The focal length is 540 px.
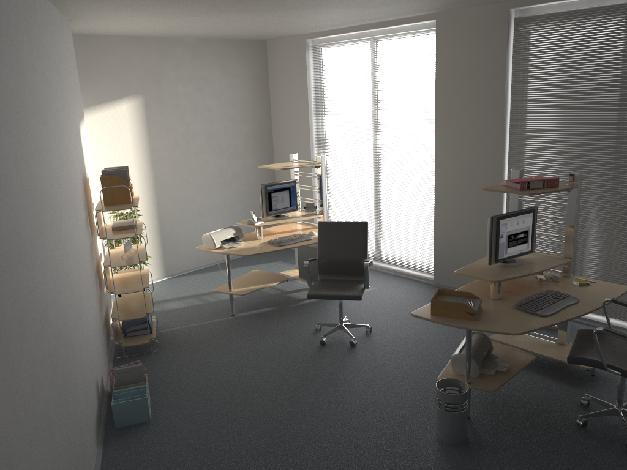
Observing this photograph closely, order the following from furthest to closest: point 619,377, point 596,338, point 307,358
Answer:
point 307,358
point 619,377
point 596,338

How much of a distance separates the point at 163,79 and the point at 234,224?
85.8 inches

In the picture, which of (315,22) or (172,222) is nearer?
(315,22)

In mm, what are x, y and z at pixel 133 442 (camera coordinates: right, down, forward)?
(-1232, 1421, 3711)

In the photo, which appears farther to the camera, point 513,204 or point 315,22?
point 315,22

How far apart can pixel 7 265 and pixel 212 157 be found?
5.36m

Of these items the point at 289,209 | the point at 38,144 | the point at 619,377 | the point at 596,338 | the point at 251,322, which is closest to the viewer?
the point at 38,144

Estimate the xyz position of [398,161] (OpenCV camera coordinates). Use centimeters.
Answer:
(101, -87, 648)

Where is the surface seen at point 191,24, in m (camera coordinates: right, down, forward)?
(-1.26, -2.17, 5.59)

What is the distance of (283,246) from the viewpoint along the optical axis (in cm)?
560

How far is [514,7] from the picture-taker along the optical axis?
16.6 feet

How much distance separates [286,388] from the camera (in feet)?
14.1

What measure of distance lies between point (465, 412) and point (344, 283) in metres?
1.89

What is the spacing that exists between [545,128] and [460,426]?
3060 mm

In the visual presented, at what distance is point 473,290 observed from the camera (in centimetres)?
415

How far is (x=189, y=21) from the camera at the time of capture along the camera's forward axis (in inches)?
209

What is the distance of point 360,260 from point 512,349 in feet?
5.24

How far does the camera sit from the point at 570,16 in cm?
478

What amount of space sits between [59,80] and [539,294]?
383 centimetres

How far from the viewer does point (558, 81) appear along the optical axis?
497cm

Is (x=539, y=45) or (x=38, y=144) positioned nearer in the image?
(x=38, y=144)

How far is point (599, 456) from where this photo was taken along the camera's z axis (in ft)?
11.0

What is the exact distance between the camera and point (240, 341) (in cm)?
517
